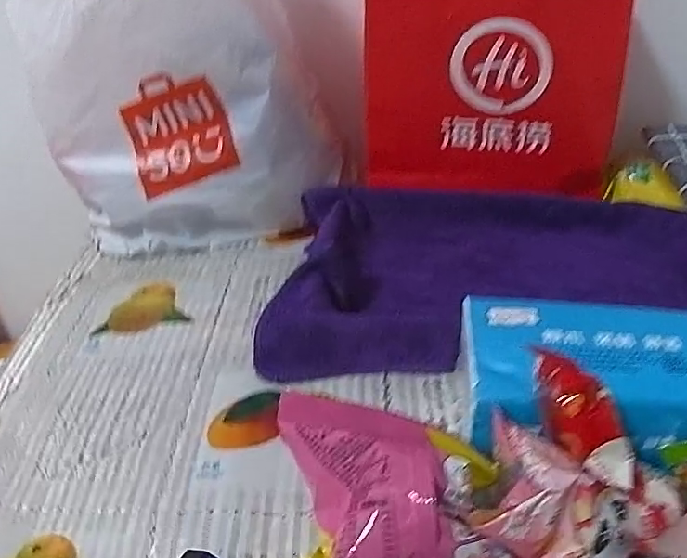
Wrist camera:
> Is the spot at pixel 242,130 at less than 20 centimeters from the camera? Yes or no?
no
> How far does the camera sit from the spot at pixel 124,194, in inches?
Close to 18.7 inches.
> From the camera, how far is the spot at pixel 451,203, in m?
That's 0.505 meters.
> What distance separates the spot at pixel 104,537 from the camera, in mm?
Estimated at 258 millimeters.
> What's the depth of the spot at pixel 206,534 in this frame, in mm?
I'd estimate 257 millimeters.
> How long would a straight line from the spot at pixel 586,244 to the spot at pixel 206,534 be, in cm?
Straight line: 39.6 centimeters.
